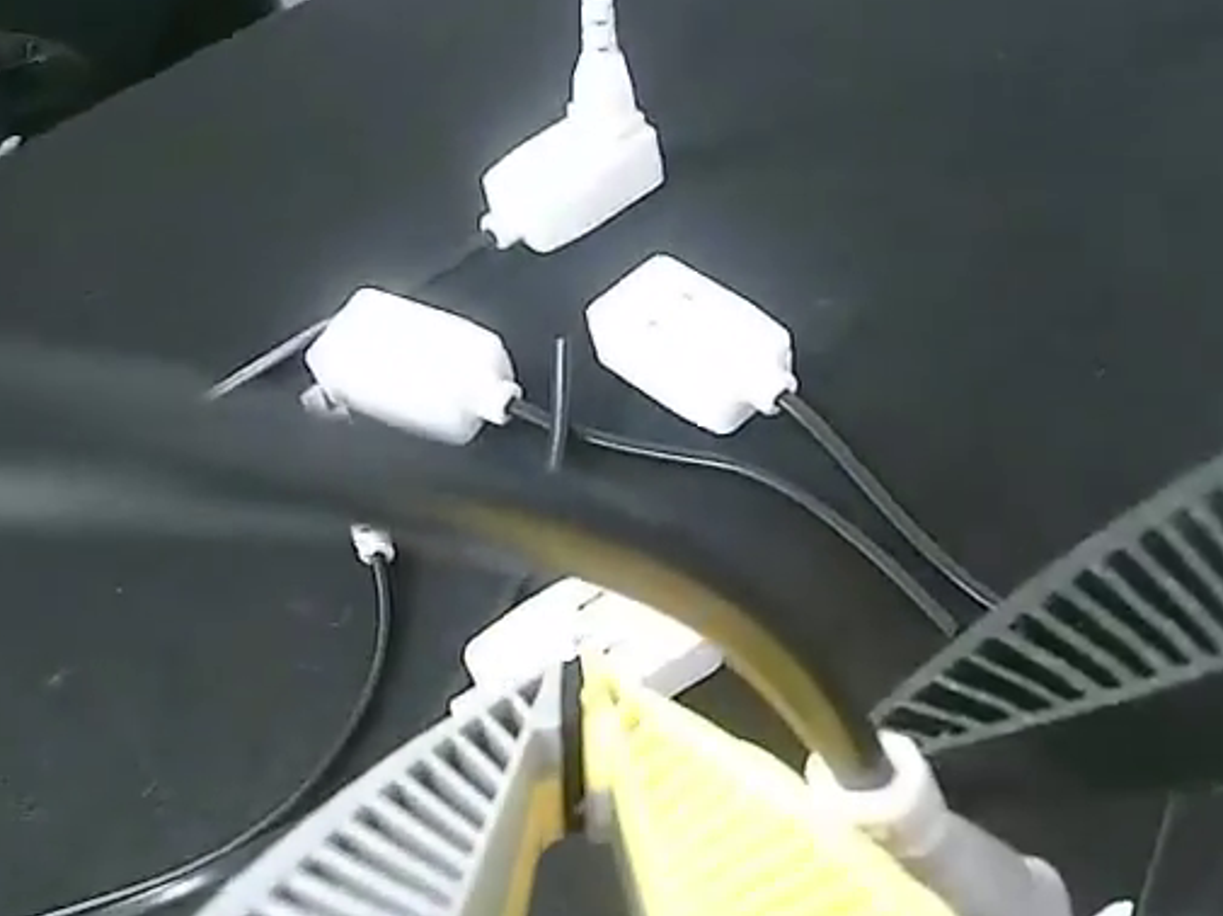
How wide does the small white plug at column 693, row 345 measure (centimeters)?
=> 3.4
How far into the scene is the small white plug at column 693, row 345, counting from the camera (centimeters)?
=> 27.5
